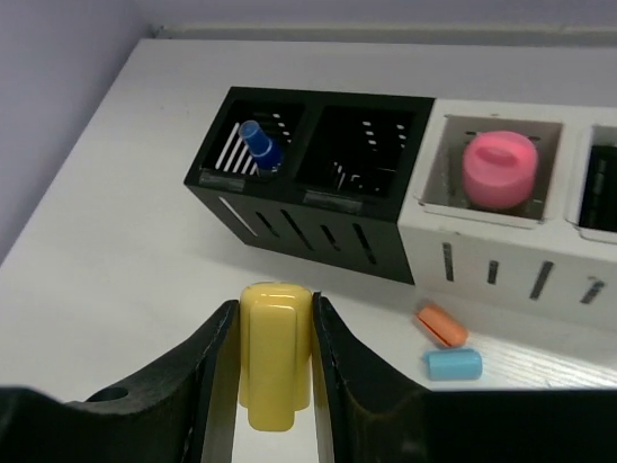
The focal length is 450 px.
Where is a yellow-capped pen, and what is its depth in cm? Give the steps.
Pixel: (274, 308)
Endpoints: (274, 430), (276, 283)
Span in the image = sqrt((276 - 274)^2 + (430 - 283)^2) = 147 px
Real span: about 4.8 cm
Distance = focal length * real span / span in the image = 450 * 4.8 / 147 = 14.7 cm
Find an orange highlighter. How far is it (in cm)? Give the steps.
Pixel: (452, 334)
Endpoints: (424, 307), (462, 345)
Span in the image = sqrt((462 - 424)^2 + (345 - 307)^2) = 54 px
Real span: about 4.2 cm
Distance = focal length * real span / span in the image = 450 * 4.2 / 54 = 35.0 cm
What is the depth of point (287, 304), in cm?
13.5
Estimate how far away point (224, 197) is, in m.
0.373
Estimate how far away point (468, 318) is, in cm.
37.8
